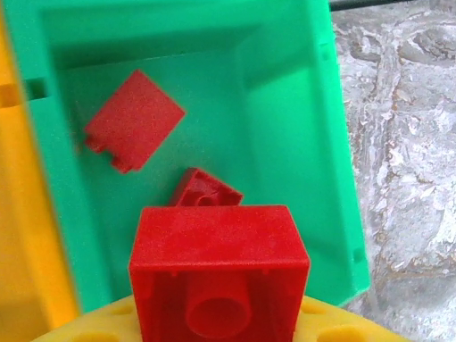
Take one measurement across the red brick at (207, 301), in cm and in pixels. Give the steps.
Real size ≈ 2.6 cm
Edges: (135, 301), (301, 301)
Size in pixels = 301 - 135 = 166 px
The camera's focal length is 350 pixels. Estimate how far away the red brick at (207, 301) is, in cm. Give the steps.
Distance = focal length × real size / size in pixels = 350 × 2.6 / 166 = 5.5 cm
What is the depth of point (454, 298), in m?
0.280
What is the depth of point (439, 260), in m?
0.272
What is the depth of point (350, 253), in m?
0.154
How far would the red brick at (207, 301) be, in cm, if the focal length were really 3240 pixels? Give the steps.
Distance = focal length × real size / size in pixels = 3240 × 2.6 / 166 = 50.7 cm
